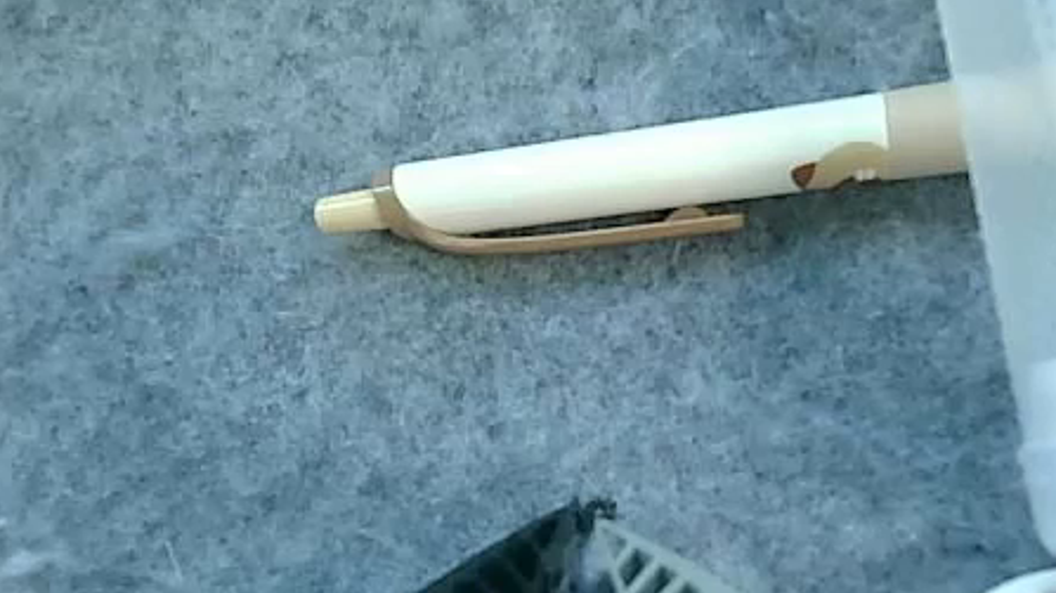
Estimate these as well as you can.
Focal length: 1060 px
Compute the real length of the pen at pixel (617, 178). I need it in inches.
Approx. 3.2 in
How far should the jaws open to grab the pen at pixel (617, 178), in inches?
Approx. 0.5 in
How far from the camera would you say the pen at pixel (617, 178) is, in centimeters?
Approx. 13.3 cm
